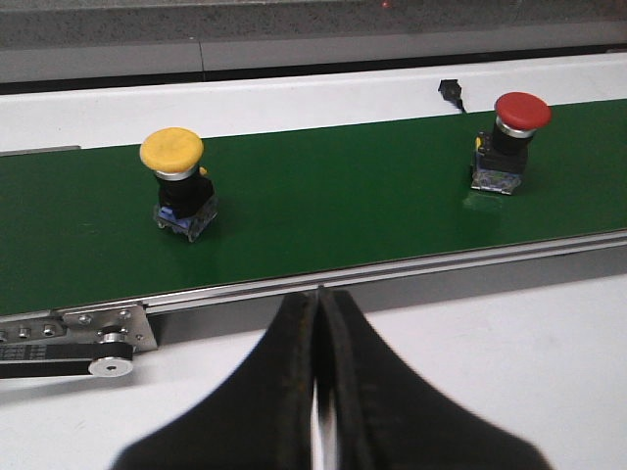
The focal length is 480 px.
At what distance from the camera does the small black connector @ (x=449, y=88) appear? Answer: Maybe 58 centimeters.
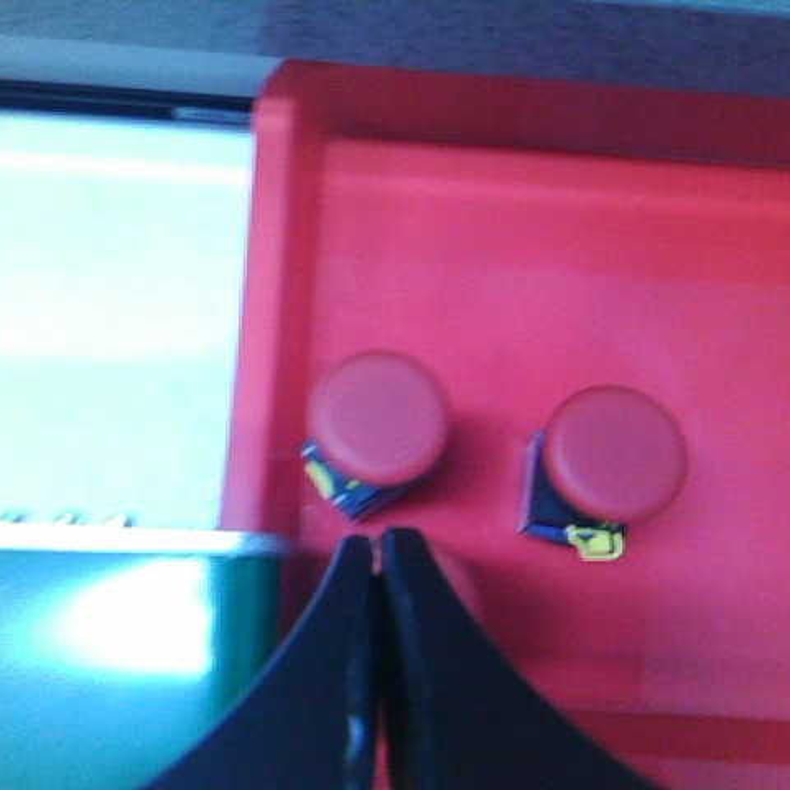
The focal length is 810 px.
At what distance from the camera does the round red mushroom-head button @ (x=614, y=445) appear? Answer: Maybe 22 centimeters.
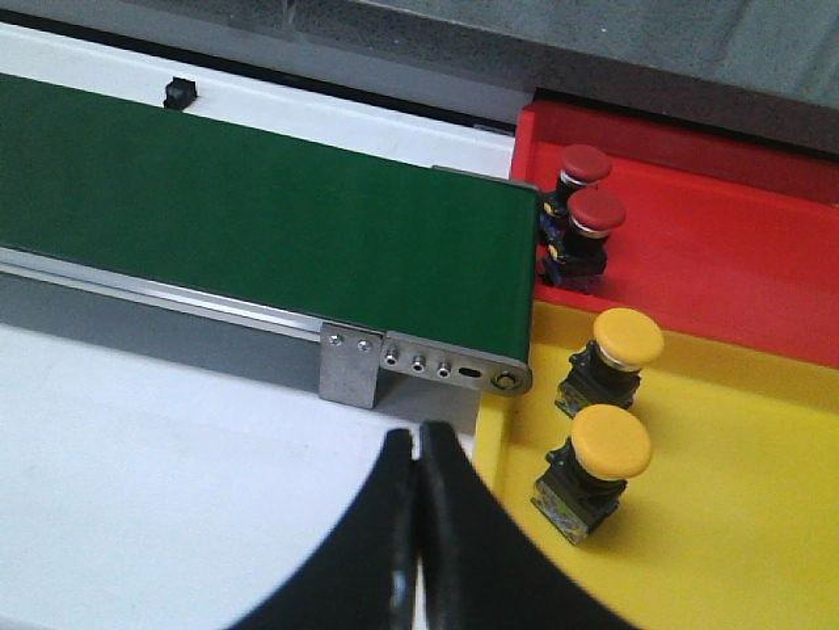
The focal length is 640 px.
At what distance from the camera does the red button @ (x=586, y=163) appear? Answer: Maybe 45 centimeters.
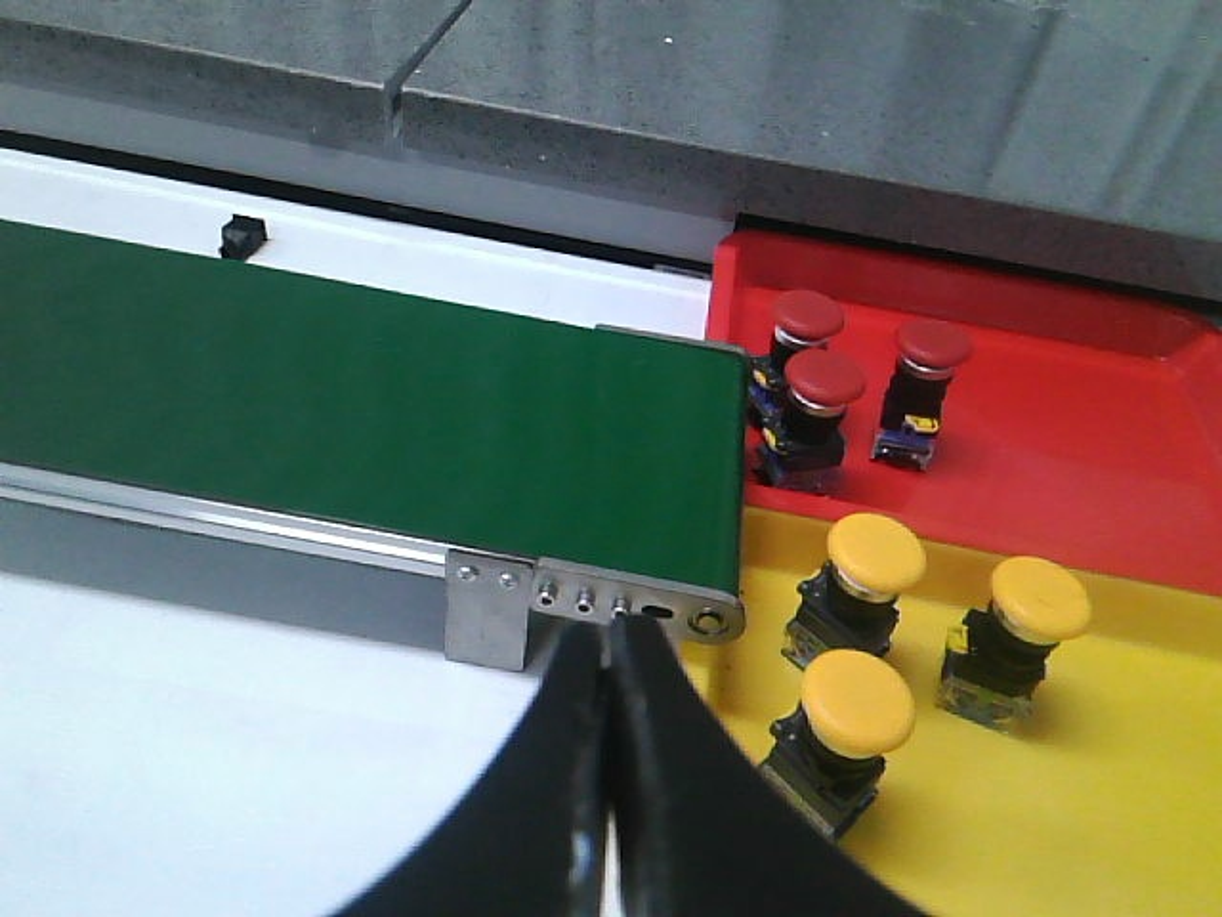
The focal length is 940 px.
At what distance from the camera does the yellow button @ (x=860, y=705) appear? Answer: Maybe 31 centimeters.
